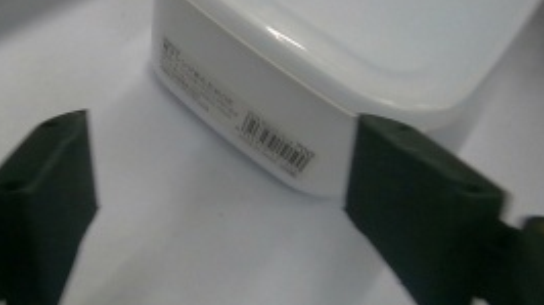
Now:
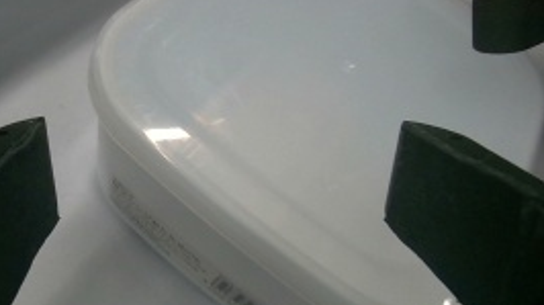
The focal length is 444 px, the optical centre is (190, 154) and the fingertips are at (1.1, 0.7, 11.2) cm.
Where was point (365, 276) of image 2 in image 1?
[380, 82]
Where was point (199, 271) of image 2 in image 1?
[231, 116]
